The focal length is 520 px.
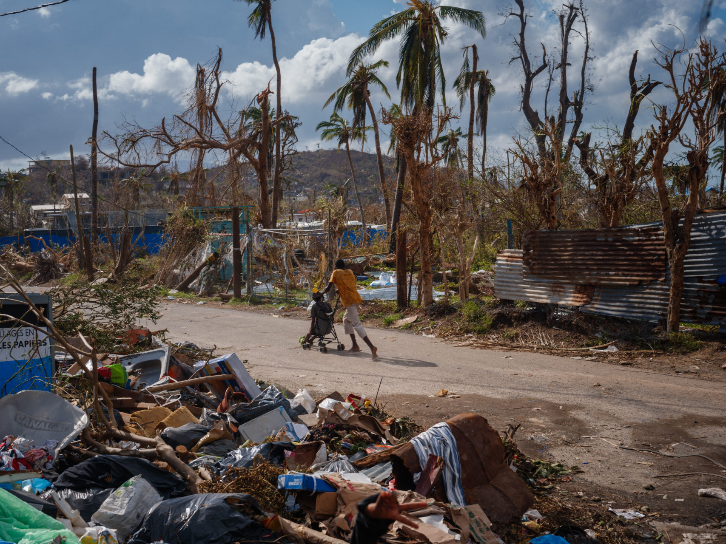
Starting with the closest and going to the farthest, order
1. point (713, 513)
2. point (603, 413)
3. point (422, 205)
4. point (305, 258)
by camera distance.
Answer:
point (713, 513) < point (603, 413) < point (422, 205) < point (305, 258)

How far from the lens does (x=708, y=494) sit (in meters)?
4.10

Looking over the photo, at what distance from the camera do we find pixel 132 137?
1989 cm

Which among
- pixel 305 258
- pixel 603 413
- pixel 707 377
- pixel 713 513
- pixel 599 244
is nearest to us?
pixel 713 513

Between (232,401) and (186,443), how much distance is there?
53.1 inches

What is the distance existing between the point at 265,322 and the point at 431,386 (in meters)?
6.98

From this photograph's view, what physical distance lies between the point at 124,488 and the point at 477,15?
18195 mm

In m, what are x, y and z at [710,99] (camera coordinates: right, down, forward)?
(5.33, -2.65, 8.10)

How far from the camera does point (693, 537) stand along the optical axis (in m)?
3.57

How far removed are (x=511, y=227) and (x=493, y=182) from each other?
192 cm

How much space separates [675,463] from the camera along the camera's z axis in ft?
15.4

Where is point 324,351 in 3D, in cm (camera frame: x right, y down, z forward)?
(-73, 151, 983)

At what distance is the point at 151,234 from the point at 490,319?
3567 cm

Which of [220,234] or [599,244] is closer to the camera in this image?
[599,244]

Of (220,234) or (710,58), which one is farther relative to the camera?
(220,234)

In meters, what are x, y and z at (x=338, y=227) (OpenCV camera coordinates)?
(-0.82, -1.47, 17.16)

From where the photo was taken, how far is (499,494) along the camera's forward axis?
3872mm

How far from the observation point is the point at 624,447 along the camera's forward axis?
5.09 m

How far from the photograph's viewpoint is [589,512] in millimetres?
3879

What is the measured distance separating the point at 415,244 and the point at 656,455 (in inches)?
382

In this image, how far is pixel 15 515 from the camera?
2645 millimetres

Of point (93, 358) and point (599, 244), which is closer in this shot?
point (93, 358)

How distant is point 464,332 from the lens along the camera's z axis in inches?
429
